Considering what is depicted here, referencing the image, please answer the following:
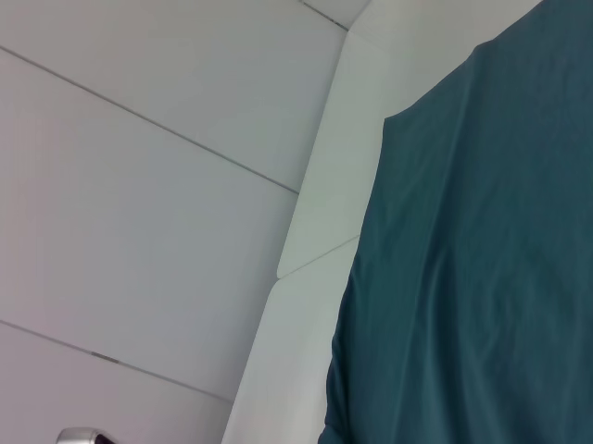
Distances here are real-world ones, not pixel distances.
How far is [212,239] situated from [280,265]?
131 millimetres

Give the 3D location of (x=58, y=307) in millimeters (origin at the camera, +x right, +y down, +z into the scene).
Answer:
(-375, 129, 873)

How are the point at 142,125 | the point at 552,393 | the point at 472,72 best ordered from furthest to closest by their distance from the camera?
the point at 142,125 > the point at 472,72 > the point at 552,393

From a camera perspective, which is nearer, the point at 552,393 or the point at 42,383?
the point at 552,393

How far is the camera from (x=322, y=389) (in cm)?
62.6

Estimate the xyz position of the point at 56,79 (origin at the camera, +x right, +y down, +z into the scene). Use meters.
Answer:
(-0.404, -0.240, 0.935)

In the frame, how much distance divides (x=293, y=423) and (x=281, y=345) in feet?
0.50

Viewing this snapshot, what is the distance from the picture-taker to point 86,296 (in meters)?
0.89

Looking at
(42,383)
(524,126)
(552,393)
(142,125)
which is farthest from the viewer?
(142,125)

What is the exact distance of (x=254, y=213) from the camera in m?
1.02

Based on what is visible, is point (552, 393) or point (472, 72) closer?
point (552, 393)

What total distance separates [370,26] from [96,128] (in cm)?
52.7

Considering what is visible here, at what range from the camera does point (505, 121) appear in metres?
0.51

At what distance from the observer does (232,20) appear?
3.576ft

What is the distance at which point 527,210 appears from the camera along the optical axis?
42.9 cm

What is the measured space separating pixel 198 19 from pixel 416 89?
0.52 metres

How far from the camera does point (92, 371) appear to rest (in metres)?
0.88

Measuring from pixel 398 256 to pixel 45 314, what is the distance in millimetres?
577

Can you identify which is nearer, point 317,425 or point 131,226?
point 317,425

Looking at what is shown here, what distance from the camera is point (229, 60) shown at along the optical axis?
1.07 m

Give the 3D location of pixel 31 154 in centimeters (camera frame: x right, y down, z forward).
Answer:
(-42.9, -11.2, 89.8)

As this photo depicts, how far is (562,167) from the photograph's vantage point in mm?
414

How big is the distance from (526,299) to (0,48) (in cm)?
88.8
